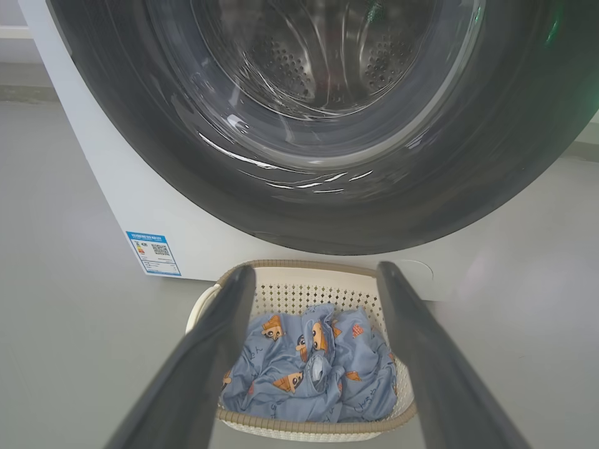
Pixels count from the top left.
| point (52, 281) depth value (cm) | 61.5 |
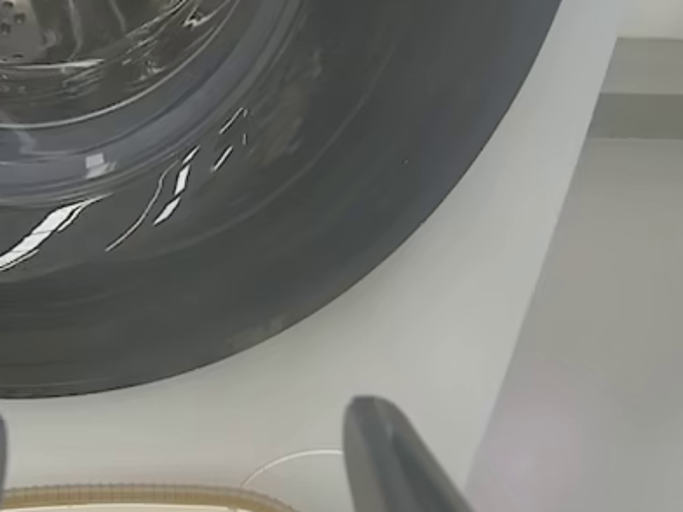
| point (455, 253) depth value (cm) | 47.2 |
